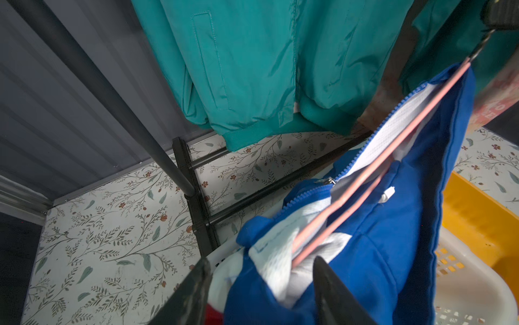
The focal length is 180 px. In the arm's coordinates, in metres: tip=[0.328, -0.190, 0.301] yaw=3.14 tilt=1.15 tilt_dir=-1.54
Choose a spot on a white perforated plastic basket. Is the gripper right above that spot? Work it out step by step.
White perforated plastic basket: at (474, 297)
Where the gripper would land: (274, 302)
Error right in the image ≈ 0.258 m
Error up in the image ≈ -0.003 m
Image right, in the arm's axes = (cos(yaw), sin(yaw)) = (cos(3.14), sin(3.14)) = (-1.000, 0.002)
Image up, in the arm's axes = (-sin(yaw), cos(yaw)) = (-0.002, -1.000)
Move = error right × image right + error up × image up = 0.258 × (-1.000, 0.002) + (-0.003) × (-0.002, -1.000) = (-0.258, 0.004) m
Target = tip + move = (0.328, -0.190) + (-0.258, 0.004) = (0.070, -0.186) m
Distance to move = √((-0.258)² + 0.004²) = 0.258 m
Lined up (within 0.02 m)? 0.258 ≥ 0.02, so no
